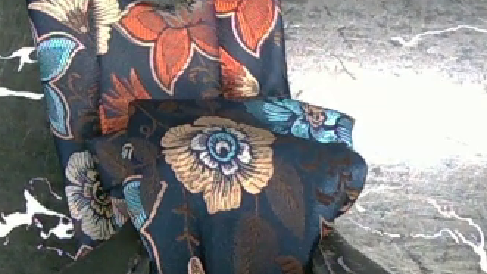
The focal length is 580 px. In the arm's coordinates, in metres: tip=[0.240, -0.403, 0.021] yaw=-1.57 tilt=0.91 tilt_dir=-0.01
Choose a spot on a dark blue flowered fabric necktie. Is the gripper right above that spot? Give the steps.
Dark blue flowered fabric necktie: pixel (217, 164)
Going straight down, the gripper lands at: (240, 213)
Gap right in the image ≈ -0.005 m
Gap up in the image ≈ 0.013 m
Image right, in the arm's axes = (cos(yaw), sin(yaw)) = (cos(-1.57), sin(-1.57)) = (0.001, -1.000)
Image up, in the arm's axes = (-sin(yaw), cos(yaw)) = (1.000, 0.001)
Move = gap right · image right + gap up · image up = -0.005 · (0.001, -1.000) + 0.013 · (1.000, 0.001) = (0.013, 0.005) m
Target = tip + move = (0.240, -0.403) + (0.013, 0.005) = (0.253, -0.398) m
Length of the move = √(0.013² + 0.005²) = 0.014 m
Lined up (within 0.02 m)? 0.014 < 0.02, so yes
